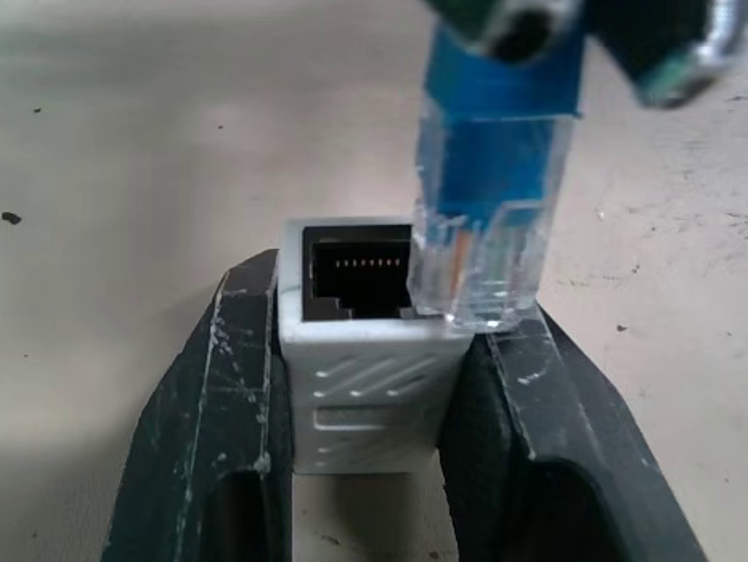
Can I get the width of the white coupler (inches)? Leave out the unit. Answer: 0.8
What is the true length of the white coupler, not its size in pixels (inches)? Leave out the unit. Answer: 1.3
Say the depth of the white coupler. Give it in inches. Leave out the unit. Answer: 2.7
